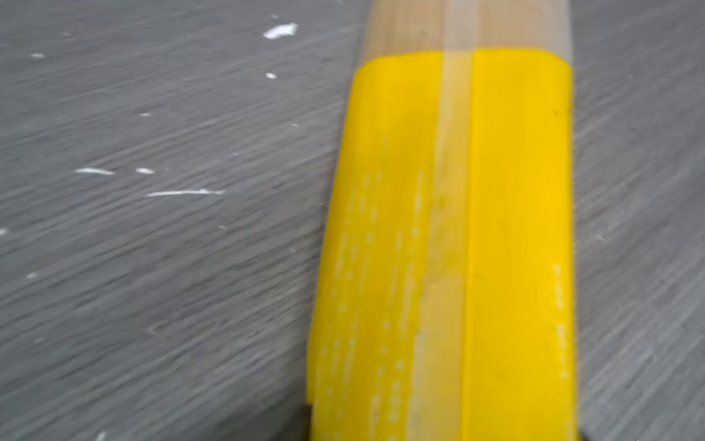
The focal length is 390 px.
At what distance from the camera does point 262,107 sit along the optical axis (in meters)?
0.146

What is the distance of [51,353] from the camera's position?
11.4cm

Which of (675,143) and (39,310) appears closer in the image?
(39,310)

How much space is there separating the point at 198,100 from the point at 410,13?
3.10 inches

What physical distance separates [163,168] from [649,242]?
0.550 feet

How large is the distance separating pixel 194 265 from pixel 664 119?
19.0 centimetres

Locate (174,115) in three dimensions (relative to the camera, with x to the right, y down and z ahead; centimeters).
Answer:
(-5.8, -3.3, 14.4)

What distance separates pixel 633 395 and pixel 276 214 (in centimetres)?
12.2

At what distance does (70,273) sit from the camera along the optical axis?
12.2cm

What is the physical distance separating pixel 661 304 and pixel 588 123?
7.2 centimetres

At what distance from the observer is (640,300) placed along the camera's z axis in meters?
0.116

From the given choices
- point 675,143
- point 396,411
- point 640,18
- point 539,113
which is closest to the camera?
point 396,411

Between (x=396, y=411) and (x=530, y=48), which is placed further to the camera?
(x=530, y=48)

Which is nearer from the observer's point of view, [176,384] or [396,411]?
[396,411]

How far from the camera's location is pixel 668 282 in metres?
0.118

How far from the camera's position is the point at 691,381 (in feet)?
0.347

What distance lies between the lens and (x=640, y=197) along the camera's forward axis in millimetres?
132

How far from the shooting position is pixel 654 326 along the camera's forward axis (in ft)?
0.370

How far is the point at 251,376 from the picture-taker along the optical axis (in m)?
0.111

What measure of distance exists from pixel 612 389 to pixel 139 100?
0.576 feet

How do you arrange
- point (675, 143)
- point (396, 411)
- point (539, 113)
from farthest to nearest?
point (675, 143)
point (539, 113)
point (396, 411)

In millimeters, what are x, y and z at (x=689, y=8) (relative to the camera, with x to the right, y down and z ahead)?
(185, -109, 180)

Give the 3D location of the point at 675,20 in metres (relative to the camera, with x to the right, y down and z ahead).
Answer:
(0.171, -0.100, 0.175)
